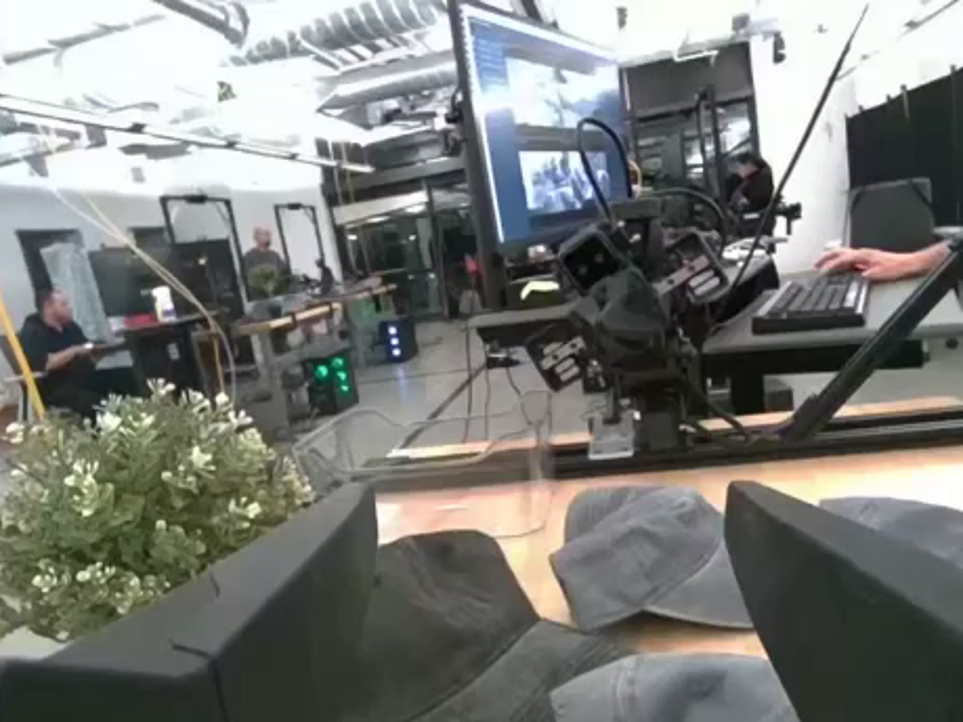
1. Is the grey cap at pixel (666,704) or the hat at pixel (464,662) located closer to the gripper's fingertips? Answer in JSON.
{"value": "grey cap"}
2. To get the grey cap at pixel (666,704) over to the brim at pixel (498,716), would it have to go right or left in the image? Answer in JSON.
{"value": "left"}
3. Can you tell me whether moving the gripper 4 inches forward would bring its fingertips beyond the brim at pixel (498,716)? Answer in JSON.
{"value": false}
